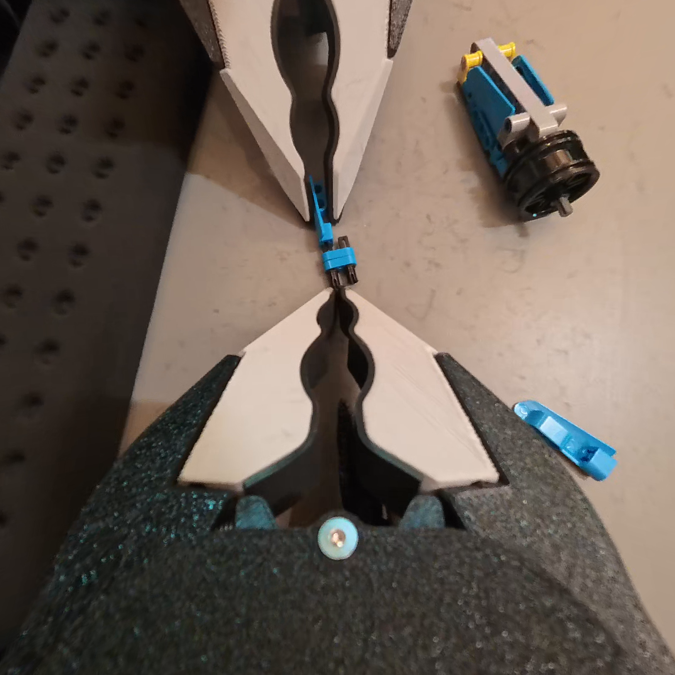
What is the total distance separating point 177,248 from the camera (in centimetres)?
16.5

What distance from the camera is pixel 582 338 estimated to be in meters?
0.14

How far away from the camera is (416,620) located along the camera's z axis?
0.04m

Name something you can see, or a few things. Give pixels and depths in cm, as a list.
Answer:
- black pins (352,276): 15.2 cm

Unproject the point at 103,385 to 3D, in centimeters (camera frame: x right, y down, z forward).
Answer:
(-9.8, 2.0, 14.3)

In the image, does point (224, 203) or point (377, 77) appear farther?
point (224, 203)

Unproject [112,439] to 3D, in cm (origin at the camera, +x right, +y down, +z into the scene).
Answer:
(-9.6, 4.3, 14.5)

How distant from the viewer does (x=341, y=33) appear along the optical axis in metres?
0.12

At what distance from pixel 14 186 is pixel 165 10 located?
0.12 metres

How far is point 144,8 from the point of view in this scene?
0.17 meters

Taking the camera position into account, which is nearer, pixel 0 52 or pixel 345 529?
pixel 345 529

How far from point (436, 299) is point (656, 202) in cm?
11.3

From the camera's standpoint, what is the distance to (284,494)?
0.07 meters

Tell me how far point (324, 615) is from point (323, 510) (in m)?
0.10

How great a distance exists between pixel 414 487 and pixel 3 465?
0.16 meters

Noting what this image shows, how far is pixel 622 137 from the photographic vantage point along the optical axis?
15.8 cm

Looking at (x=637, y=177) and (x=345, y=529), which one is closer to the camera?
(x=345, y=529)

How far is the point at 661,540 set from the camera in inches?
5.10
